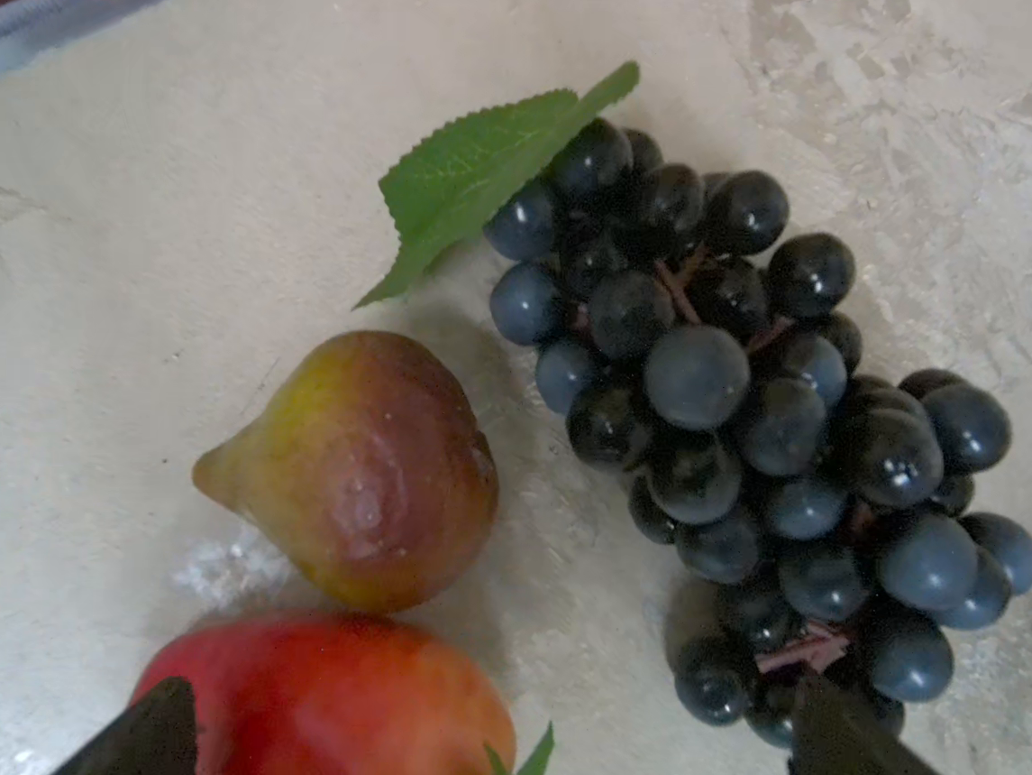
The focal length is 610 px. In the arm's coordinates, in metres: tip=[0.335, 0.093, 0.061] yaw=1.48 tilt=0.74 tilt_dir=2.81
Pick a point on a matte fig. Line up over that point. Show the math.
Matte fig: at (351, 473)
Going straight down, the gripper lands at: (474, 707)
Error right in the image ~ -0.022 m
Error up in the image ~ 0.036 m
Image right, in the arm's axes = (cos(yaw), sin(yaw)) = (cos(1.48), sin(1.48)) = (0.091, 0.996)
Image up, in the arm's axes = (-sin(yaw), cos(yaw)) = (-0.996, 0.091)
Move = error right * image right + error up * image up = -0.022 * (0.091, 0.996) + 0.036 * (-0.996, 0.091) = (-0.038, -0.019) m
Target = tip + move = (0.335, 0.093) + (-0.038, -0.019) = (0.297, 0.074) m
Distance to move = sqrt((-0.038)**2 + (-0.019)**2) = 0.042 m
Already lined up (within 0.02 m)? 0.042 >= 0.02, so no
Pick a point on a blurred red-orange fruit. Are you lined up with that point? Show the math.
Blurred red-orange fruit: at (333, 765)
Going straight down, the gripper lands at: (474, 707)
Error right in the image ~ -0.023 m
Error up in the image ~ -0.006 m
Image right, in the arm's axes = (cos(yaw), sin(yaw)) = (cos(1.48), sin(1.48)) = (0.091, 0.996)
Image up, in the arm's axes = (-sin(yaw), cos(yaw)) = (-0.996, 0.091)
Move = error right * image right + error up * image up = -0.023 * (0.091, 0.996) + (-0.006) * (-0.996, 0.091) = (0.004, -0.023) m
Target = tip + move = (0.335, 0.093) + (0.004, -0.023) = (0.339, 0.070) m
Distance to move = sqrt(0.004**2 + (-0.023)**2) = 0.023 m
Lined up (within 0.02 m)? 0.023 >= 0.02, so no
